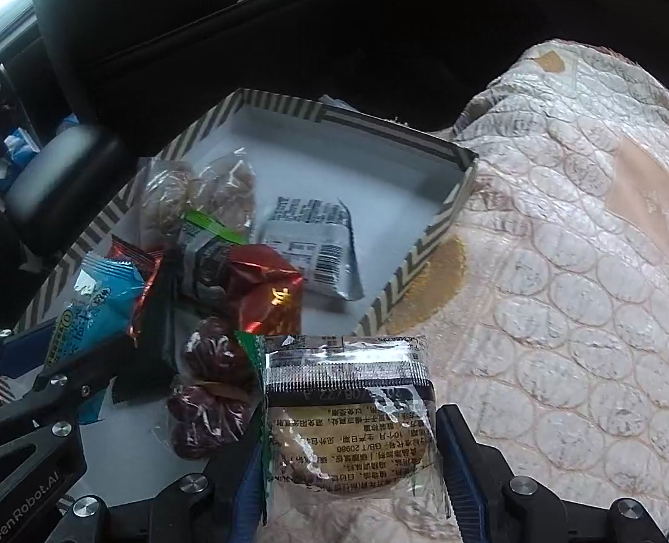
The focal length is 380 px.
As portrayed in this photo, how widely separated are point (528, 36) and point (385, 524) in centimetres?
70.1

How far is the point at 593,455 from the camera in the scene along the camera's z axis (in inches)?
5.54

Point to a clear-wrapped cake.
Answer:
(349, 413)

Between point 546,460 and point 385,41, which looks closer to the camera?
point 546,460

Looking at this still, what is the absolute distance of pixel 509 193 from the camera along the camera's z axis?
0.231 meters

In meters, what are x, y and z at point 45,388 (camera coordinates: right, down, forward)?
(-0.112, 0.039, 0.108)

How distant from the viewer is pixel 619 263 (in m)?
0.195

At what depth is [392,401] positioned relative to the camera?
103mm

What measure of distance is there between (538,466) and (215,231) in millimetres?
221

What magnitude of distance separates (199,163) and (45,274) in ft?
0.727

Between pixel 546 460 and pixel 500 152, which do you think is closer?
pixel 546 460

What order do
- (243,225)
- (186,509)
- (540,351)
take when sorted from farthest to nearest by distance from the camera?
(243,225)
(540,351)
(186,509)

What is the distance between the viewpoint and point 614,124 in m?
0.269

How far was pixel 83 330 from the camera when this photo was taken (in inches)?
5.53

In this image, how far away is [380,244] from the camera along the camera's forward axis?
9.30 inches

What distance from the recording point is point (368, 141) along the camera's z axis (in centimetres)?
27.1

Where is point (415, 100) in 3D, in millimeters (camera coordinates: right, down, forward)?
(161, -362, 720)

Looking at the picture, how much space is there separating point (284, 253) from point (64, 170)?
262 millimetres
